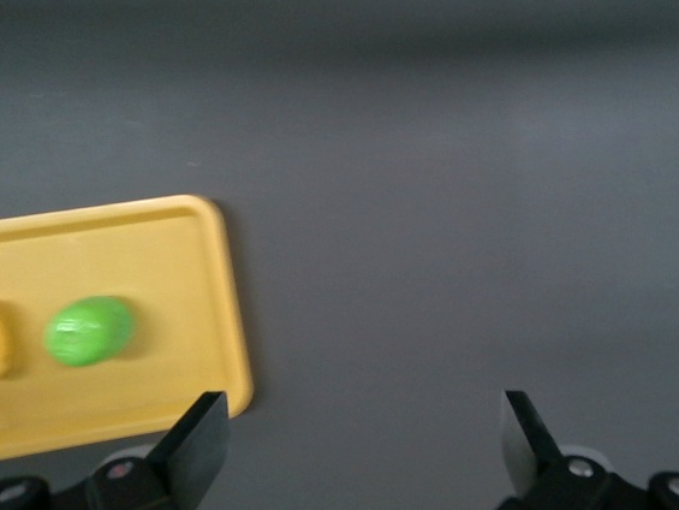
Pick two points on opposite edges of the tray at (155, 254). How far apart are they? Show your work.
Real span: about 27.0 cm
Edges: (90, 208), (128, 435)
Apparent span = sqrt((128 - 90)^2 + (435 - 208)^2) = 230 px
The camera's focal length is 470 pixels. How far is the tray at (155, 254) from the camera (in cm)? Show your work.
Depth = focal length * real span / apparent span = 470 * 27.0 / 230 = 55.2 cm
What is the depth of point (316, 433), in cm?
58.9
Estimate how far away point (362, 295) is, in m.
0.580
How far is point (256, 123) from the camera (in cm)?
55.0
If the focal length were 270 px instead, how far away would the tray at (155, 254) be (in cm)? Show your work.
Depth = focal length * real span / apparent span = 270 * 27.0 / 230 = 31.7 cm
